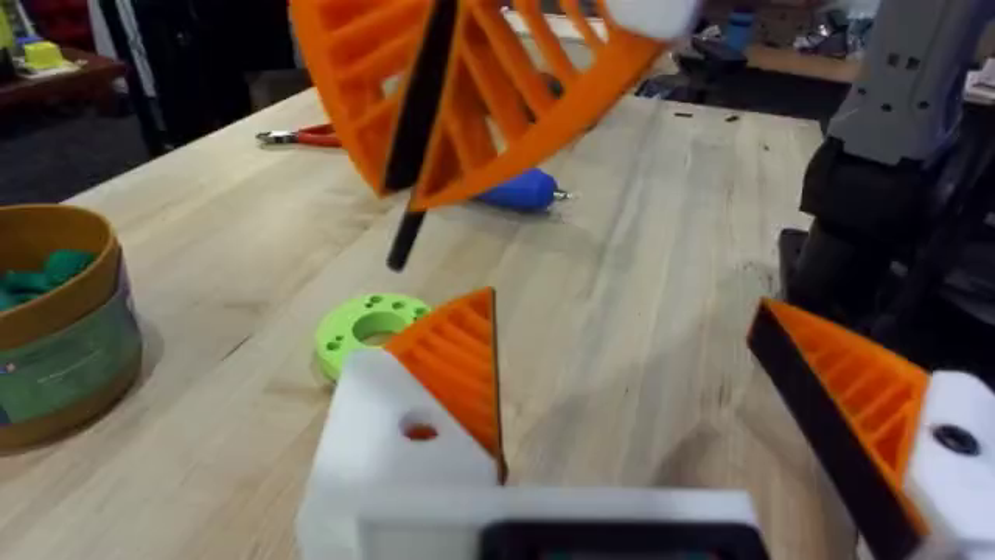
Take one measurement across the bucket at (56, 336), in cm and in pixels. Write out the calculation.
Actual size ≈ 14.6 cm
Opposite edges: (71, 206), (71, 431)
Apparent size = 431 − 206 = 225 px
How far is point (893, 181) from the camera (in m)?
0.372
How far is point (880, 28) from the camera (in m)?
0.343
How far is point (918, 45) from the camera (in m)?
0.332
